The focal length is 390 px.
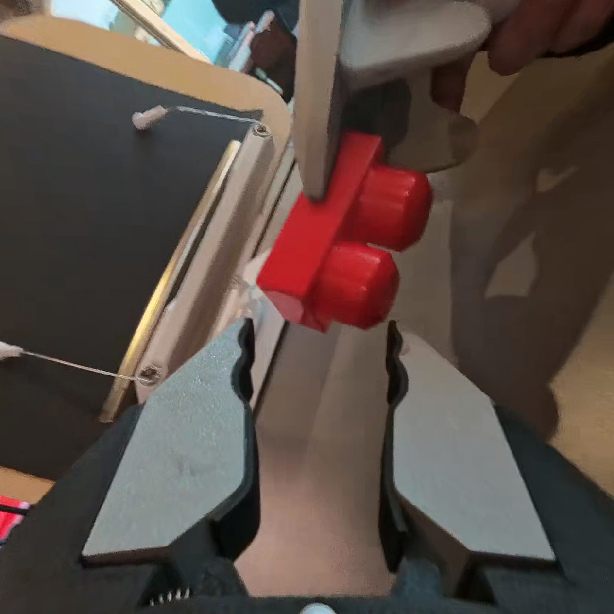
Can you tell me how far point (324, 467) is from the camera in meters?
0.20

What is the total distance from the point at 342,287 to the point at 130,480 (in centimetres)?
7.6

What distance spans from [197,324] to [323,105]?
149 millimetres

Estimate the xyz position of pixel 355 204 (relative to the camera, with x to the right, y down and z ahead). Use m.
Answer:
(0.016, -0.032, 0.133)

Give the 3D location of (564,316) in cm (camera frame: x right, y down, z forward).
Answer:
(9.5, 0.5, 14.1)

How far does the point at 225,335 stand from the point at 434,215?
16.8 centimetres

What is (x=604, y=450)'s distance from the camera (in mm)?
108

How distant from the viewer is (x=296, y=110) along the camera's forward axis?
0.14m

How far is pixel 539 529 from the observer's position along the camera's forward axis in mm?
59

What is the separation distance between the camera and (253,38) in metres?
2.58

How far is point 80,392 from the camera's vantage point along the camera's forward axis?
22.0 centimetres

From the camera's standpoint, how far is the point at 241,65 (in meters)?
2.88

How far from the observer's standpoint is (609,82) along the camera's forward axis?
0.18m

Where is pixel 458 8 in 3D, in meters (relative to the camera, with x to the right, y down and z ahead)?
(0.049, -0.092, 0.136)

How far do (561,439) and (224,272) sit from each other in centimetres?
20.6

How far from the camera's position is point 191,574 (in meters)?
0.06
